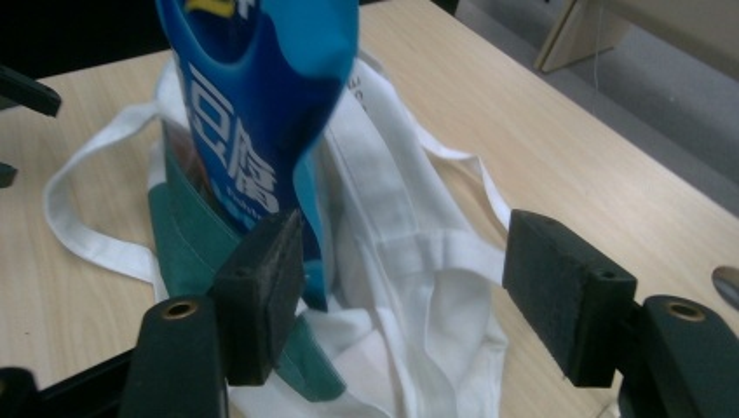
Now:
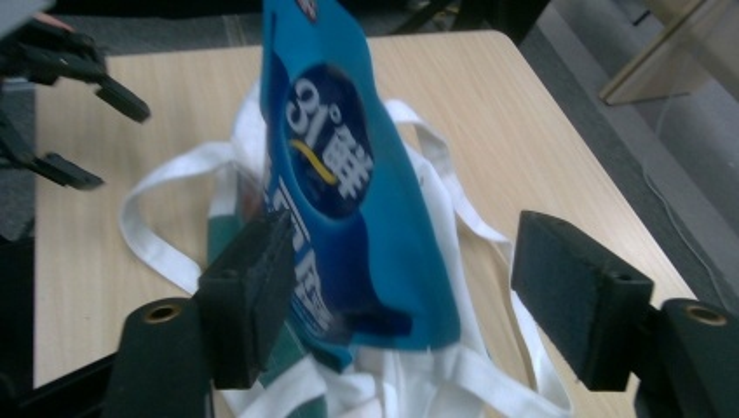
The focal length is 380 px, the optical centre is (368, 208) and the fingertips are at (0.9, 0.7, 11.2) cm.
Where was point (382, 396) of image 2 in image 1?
[380, 324]
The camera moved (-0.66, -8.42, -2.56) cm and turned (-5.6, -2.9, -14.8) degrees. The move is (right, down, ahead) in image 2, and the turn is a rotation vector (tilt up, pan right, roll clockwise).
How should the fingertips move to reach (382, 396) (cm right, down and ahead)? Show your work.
Same point in image 1: (380, 324)
Lens distortion: small
Without the rotation = (380, 324) rotated by (5.6, 2.9, 14.8) degrees = (374, 287)
Shift in y = 287 - 396 = -109 px
Pixels from centre = 287 - 208 = 79 px
Depth = (focal length * move down - pixels from centre * move ahead) / shift = (380 * (-8.42) - 79 * (-2.56)) / (-109) = (-3199.6 - (-202.24)) / (-109) = -2997.36 / (-109) = 27.5 cm
Right of the camera = (x - centre x) * depth / focal length = (382 - 368) * 27.5 / 380 = 1.0 cm
Down from the camera = (y - centre y) * depth / focal length = (396 - 208) * 27.5 / 380 = 13.6 cm
Offset = (right, down, depth) - fingertips = (1.0, 13.6, 27.5) - (0.9, 0.7, 11.2) = (0.1, 12.9, 16.3) cm
Would the fingertips close on that exact spot? no
